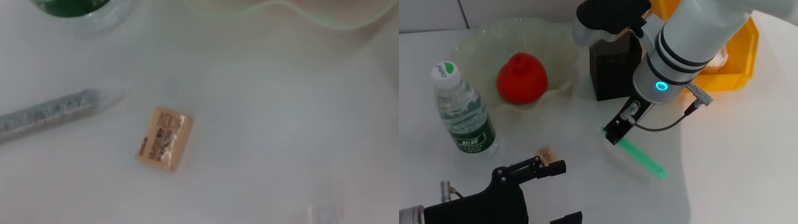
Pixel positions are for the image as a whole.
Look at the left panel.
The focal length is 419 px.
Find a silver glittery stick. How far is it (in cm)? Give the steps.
Location: (59, 112)
Opposite edges: (56, 98), (64, 124)
Apparent span = √((64 - 56)² + (124 - 98)²) = 27 px
Physical span ≈ 1.6 cm
Depth = focal length · physical span / apparent span = 419 · 1.6 / 27 = 24.8 cm
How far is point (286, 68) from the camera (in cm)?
25.3
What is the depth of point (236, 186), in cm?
23.4
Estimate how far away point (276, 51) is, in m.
0.257
